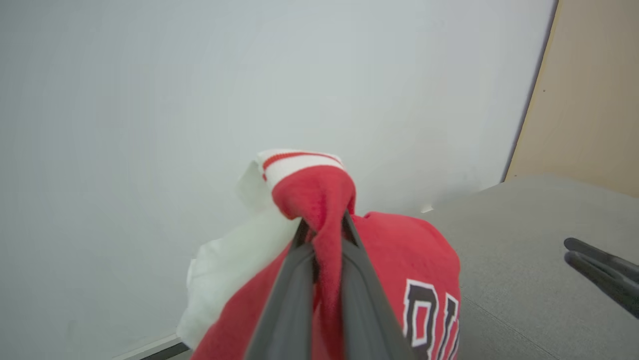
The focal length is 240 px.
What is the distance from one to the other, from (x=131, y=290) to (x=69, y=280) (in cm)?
10.9

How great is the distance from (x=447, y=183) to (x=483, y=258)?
2.381 ft

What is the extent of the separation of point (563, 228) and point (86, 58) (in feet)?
3.325

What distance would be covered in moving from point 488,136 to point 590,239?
0.824 meters

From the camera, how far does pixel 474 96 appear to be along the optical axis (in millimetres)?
1000

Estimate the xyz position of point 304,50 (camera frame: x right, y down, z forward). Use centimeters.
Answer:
(-3.4, -32.0, 55.0)

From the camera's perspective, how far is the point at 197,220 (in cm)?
53.9

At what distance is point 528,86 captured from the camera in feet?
4.143

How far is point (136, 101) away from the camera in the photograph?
0.410m

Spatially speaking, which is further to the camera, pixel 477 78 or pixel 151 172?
pixel 477 78

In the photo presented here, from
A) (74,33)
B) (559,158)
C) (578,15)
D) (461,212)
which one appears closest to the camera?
(74,33)

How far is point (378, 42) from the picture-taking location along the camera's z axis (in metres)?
0.651

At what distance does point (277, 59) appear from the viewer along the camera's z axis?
523 mm

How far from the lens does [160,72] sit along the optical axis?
41.6 cm

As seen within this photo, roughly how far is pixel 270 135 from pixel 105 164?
1.039 feet

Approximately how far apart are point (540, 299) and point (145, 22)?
31.71 inches

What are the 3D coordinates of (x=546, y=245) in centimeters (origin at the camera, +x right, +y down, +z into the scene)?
(48.9, 11.7, 50.3)

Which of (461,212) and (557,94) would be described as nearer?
(461,212)

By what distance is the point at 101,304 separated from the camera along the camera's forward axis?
1.558 ft

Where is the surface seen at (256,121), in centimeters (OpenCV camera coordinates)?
(-14.2, -15.5, 54.2)

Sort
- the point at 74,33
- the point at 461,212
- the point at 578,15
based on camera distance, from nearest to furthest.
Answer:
1. the point at 74,33
2. the point at 461,212
3. the point at 578,15

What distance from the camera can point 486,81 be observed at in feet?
3.334

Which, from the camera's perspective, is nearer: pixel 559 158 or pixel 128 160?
pixel 128 160
